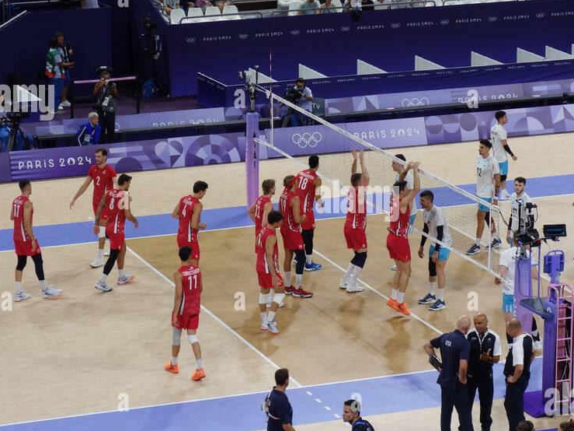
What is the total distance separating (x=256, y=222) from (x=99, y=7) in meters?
14.9

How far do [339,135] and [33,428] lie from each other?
14.3m

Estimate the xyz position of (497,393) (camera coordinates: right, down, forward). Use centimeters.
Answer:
(288, 243, 1930)

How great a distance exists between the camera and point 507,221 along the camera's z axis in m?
22.8

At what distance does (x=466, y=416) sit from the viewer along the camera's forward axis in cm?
1719

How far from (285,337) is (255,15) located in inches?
629

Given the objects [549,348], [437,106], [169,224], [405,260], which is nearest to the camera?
[549,348]

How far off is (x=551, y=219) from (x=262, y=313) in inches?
282

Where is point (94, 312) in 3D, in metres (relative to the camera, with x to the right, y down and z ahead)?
(-2.99, 1.50, 22.26)

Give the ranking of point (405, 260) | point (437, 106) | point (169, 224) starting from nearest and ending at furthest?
point (405, 260)
point (169, 224)
point (437, 106)

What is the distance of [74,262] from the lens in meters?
24.6

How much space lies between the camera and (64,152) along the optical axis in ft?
97.5

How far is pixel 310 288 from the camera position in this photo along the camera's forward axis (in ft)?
76.5

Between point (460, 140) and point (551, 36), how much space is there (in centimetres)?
725

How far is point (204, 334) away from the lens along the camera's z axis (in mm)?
21454

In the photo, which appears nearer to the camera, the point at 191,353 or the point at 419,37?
the point at 191,353

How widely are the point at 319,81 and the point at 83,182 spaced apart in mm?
6975

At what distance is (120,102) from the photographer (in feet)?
115

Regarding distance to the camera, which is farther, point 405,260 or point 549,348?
point 405,260

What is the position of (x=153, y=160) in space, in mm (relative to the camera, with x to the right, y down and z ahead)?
(-2820, -1156, 30259)

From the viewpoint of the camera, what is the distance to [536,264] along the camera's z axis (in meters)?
21.3

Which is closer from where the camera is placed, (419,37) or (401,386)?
(401,386)

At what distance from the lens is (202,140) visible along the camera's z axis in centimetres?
3059
